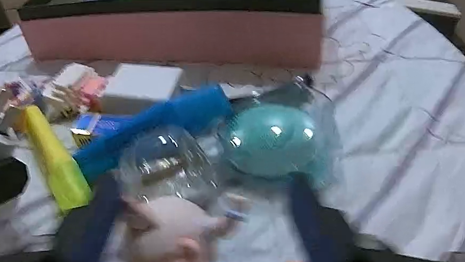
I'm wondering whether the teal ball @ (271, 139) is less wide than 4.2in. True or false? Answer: True
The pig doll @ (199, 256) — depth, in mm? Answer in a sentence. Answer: From the lens, the pig doll @ (199, 256) is about 112mm away.
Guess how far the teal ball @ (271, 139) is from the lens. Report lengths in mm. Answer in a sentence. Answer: In camera coordinates, the teal ball @ (271, 139) has a depth of 165mm.
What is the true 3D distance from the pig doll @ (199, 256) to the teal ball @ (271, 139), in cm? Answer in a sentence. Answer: The Euclidean distance from the pig doll @ (199, 256) to the teal ball @ (271, 139) measures 7.4cm.
